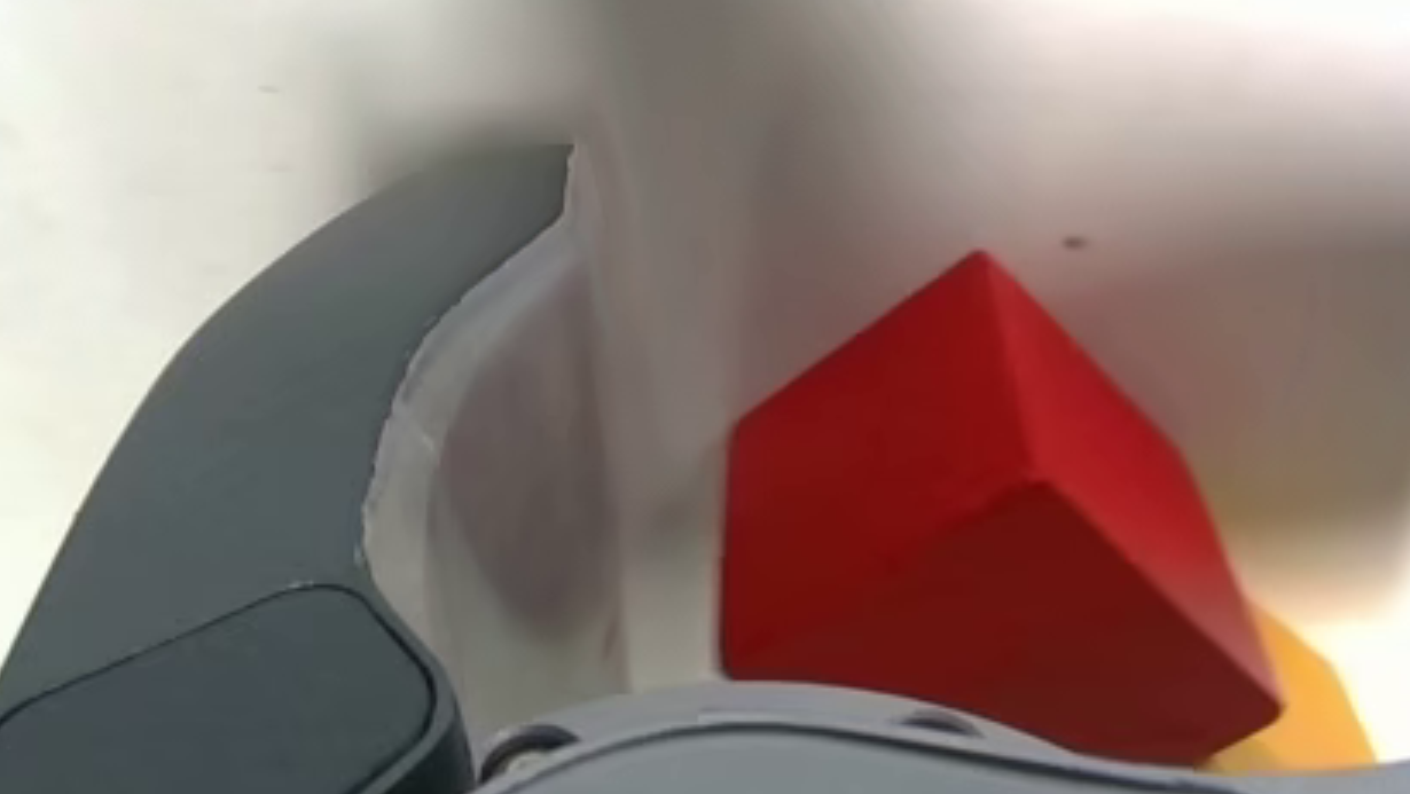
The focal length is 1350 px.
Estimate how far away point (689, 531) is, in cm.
17.8
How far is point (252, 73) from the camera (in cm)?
15.1
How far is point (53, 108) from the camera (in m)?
0.16
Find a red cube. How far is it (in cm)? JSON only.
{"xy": [968, 531], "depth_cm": 12.3}
